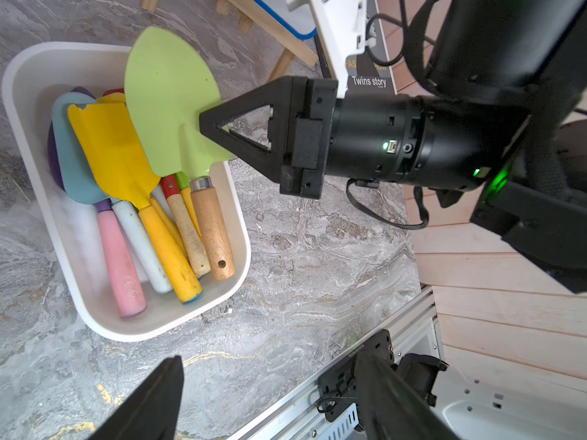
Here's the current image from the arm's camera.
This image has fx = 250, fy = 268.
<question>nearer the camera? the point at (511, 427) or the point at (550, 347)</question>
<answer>The point at (511, 427)</answer>
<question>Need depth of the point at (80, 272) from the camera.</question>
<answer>8.0 in</answer>
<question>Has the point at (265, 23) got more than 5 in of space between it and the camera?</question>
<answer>Yes</answer>
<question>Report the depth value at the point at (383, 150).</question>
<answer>6.3 in</answer>
